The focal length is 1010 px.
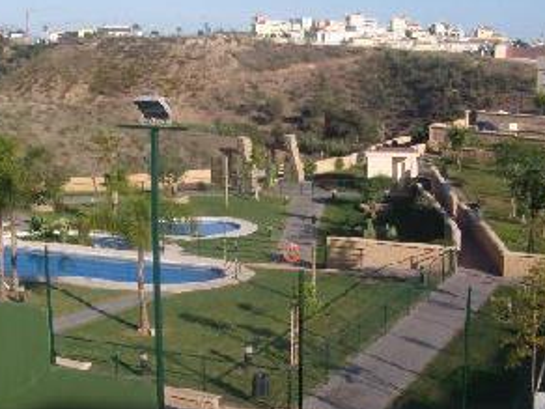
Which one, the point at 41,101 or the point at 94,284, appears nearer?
the point at 94,284

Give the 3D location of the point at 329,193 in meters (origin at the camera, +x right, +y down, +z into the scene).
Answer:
(2.81, -0.53, 50.62)

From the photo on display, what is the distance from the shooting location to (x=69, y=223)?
128ft

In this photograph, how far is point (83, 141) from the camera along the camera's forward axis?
202 feet

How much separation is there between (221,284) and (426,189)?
1807 centimetres

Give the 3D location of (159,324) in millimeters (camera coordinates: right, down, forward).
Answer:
(-1467, 1549, 13025)

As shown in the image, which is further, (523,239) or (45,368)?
(523,239)

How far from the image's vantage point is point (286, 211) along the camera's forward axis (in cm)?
4522

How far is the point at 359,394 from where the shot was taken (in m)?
19.0

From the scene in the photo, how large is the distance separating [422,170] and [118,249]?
19046mm

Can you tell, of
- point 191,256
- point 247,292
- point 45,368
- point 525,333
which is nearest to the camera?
point 45,368

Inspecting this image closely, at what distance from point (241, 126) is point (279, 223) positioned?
107 feet

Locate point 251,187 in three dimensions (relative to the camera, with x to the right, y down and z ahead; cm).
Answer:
(-108, -82, 5056)

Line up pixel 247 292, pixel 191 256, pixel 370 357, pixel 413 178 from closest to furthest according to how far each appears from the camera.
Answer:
1. pixel 370 357
2. pixel 247 292
3. pixel 191 256
4. pixel 413 178

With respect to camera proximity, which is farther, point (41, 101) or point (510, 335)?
point (41, 101)

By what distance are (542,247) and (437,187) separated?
10774 mm

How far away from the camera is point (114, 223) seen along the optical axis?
26263 mm

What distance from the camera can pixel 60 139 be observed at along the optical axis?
60987mm

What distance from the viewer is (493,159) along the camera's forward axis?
53839 millimetres

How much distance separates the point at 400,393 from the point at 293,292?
28.9 ft

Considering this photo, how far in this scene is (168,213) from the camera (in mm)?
33111

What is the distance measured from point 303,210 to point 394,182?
6478 millimetres

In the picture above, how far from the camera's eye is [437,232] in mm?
36767
